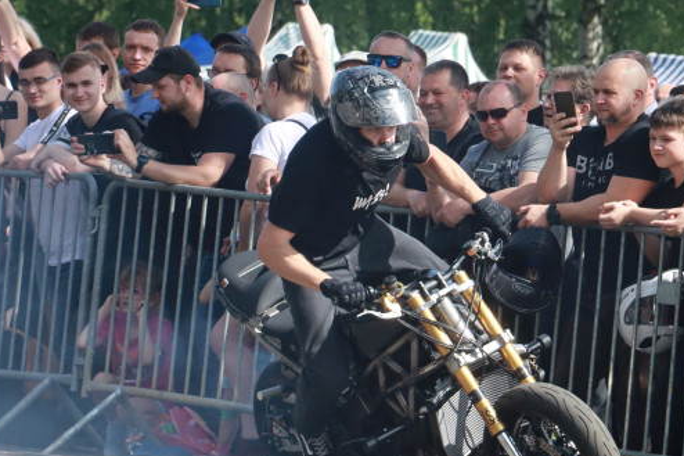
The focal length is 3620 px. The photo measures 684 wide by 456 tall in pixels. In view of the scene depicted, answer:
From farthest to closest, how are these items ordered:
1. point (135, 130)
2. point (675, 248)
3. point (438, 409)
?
point (135, 130), point (675, 248), point (438, 409)

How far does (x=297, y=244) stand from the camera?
1450 cm

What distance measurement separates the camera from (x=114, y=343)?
18.7m

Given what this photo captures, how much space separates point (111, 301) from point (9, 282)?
3.04ft

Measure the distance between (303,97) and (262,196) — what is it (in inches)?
37.5

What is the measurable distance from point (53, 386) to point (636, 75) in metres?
3.65

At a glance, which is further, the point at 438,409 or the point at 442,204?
the point at 442,204

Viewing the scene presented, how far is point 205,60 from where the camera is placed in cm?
2724

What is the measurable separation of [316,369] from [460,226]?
2569mm

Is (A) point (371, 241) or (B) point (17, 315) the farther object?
(B) point (17, 315)

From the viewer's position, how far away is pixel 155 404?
19055mm

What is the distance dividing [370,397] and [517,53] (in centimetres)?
544

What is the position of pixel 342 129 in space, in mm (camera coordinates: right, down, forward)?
(3, -385, 14152)

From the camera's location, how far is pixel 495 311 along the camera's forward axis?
17055mm

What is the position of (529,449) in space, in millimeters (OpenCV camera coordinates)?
(708, 836, 13666)

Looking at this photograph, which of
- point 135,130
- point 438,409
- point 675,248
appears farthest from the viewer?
point 135,130

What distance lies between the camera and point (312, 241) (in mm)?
14531

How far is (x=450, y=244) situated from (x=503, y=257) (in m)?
0.90

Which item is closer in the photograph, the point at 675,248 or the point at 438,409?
the point at 438,409

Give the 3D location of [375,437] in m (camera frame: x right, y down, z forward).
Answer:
(0.13, 0.83, 14.32)

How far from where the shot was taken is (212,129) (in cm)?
1880

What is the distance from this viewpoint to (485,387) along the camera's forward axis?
13944 millimetres

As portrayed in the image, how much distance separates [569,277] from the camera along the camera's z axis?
54.8ft
